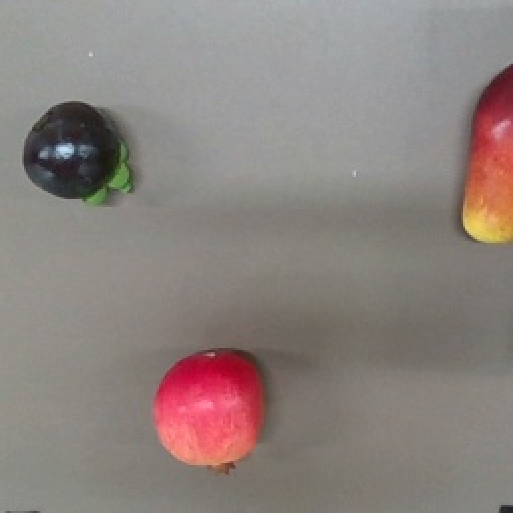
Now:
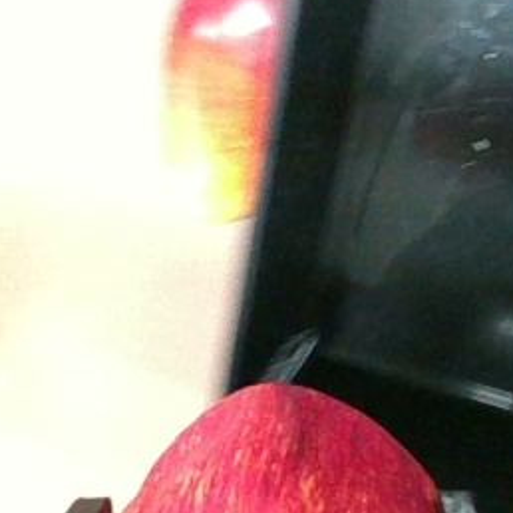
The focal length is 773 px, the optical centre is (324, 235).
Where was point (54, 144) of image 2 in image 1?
[362, 218]
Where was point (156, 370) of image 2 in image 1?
[440, 366]
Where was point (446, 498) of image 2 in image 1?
on the gripper
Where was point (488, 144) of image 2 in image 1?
out of view
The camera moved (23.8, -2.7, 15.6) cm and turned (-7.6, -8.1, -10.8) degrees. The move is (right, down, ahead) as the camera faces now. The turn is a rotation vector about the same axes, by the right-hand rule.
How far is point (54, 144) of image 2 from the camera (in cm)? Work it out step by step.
Match in image 1: (362, 218)
Lens distortion: small
Without the rotation = (362, 218) rotated by (7.6, 8.1, 10.8) degrees = (486, 132)
Parallax in x = 486 − 54 = 432 px
Pixels from centre = 486 − 324 = 162 px
Depth = (focal length × move right − pixels from centre × move ahead) ÷ parallax = (773 × 23.8 − 162 × 15.6) ÷ 432 = (18397.4 − 2527.2) ÷ 432 = 15870.2 ÷ 432 = 36.7 cm
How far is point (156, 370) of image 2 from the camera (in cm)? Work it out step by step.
Match in image 1: (440, 366)
Lens distortion: small
Without the rotation = (440, 366) rotated by (7.6, 8.1, 10.8) degrees = (534, 295)
Parallax in x = 534 − 156 = 378 px
Pixels from centre = 534 − 324 = 210 px
Depth = (focal length × move right − pixels from centre × move ahead) ÷ parallax = (773 × 23.8 − 210 × 15.6) ÷ 378 = (18397.4 − 3276) ÷ 378 = 15121.4 ÷ 378 = 40.0 cm
